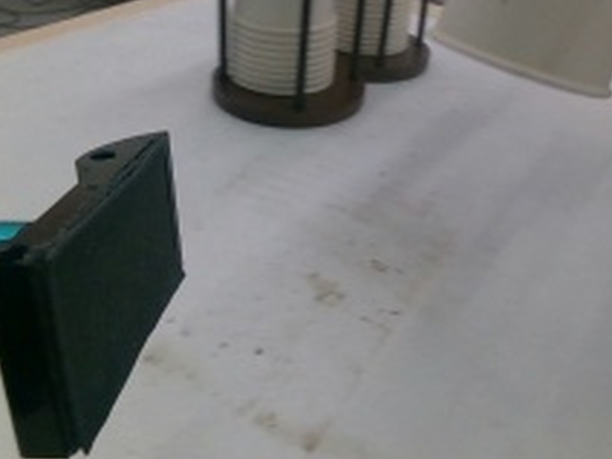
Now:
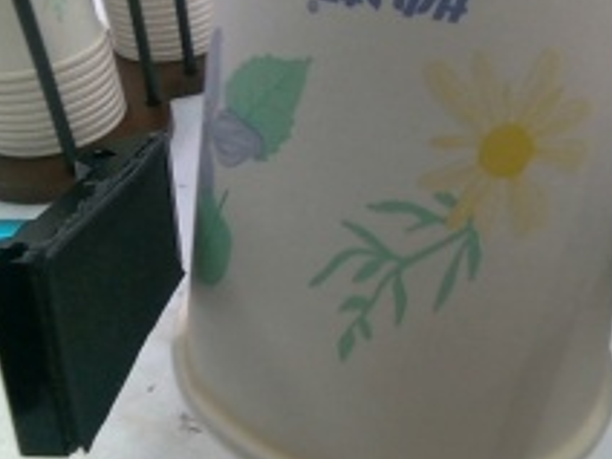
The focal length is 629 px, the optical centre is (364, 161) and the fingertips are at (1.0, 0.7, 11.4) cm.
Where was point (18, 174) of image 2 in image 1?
[258, 103]
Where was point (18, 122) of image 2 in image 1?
[270, 66]
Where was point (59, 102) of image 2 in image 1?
[304, 56]
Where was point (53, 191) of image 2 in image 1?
[285, 118]
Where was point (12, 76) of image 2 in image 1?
[280, 31]
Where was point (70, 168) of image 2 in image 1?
[298, 106]
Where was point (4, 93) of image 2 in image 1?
[269, 43]
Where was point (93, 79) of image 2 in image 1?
[326, 46]
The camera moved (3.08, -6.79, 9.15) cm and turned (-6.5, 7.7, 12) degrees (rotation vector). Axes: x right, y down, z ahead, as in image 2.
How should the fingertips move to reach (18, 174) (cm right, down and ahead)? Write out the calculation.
Same point in image 1: (258, 103)
Lens distortion: small
Corrected for the turn = (258, 103) rotated by (6.5, -7.7, -12) degrees = (149, 61)
Parallax in x = 149 - 18 = 131 px
Pixels from centre = 149 - 364 = -215 px
Depth = (focal length × move right - pixels from centre × move ahead) / parallax = (629 × 3.08 - (-215) × 9.15) / 131 = (1937.32 - (-1967.25)) / 131 = 3904.57 / 131 = 29.8 cm
Right of the camera = (x - centre x) × depth / focal length = (18 - 364) × 29.8 / 629 = -16.4 cm
Down from the camera = (y - centre y) × depth / focal length = (174 - 161) × 29.8 / 629 = 0.6 cm
From the fingertips = (right, down, depth) - fingertips = (-16.4, 0.6, 29.8) - (1.0, 0.7, 11.4) = (-17.4, -0.1, 18.4) cm
Between the fingers? no
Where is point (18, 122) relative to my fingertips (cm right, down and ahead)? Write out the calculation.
Same point in image 1: (270, 66)
Lens distortion: small
Corrected for the turn = (270, 66) rotated by (6.5, -7.7, -12) degrees = (152, 20)
Parallax in x = 152 - 18 = 134 px
Pixels from centre = 152 - 364 = -212 px
Depth = (focal length × move right - pixels from centre × move ahead) / parallax = (629 × 3.08 - (-212) × 9.15) / 134 = (1937.32 - (-1939.8)) / 134 = 3877.12 / 134 = 28.9 cm
Right of the camera = (x - centre x) × depth / focal length = (18 - 364) × 28.9 / 629 = -15.9 cm
Down from the camera = (y - centre y) × depth / focal length = (122 - 161) × 28.9 / 629 = -1.8 cm
From the fingertips = (right, down, depth) - fingertips = (-15.9, -1.8, 28.9) - (1.0, 0.7, 11.4) = (-16.9, -2.5, 17.5) cm
Between the fingers? no
